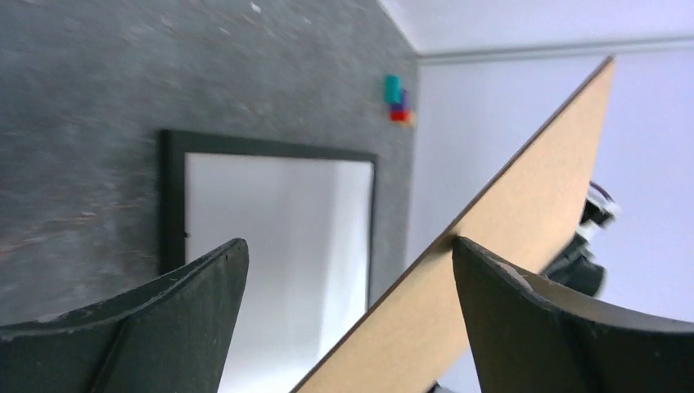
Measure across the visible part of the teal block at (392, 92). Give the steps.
True span ≈ 5.4 cm
Edges: (392, 74), (392, 103)
Span in pixels = 103 − 74 = 29 px
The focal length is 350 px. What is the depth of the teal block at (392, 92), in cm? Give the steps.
Depth = focal length × true span ÷ span in pixels = 350 × 5.4 ÷ 29 = 65.2 cm
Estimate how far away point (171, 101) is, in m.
0.28
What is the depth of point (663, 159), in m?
0.74
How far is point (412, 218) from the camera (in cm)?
97.4
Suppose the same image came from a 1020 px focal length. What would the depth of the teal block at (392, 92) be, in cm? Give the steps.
Depth = focal length × true span ÷ span in pixels = 1020 × 5.4 ÷ 29 = 189.9 cm
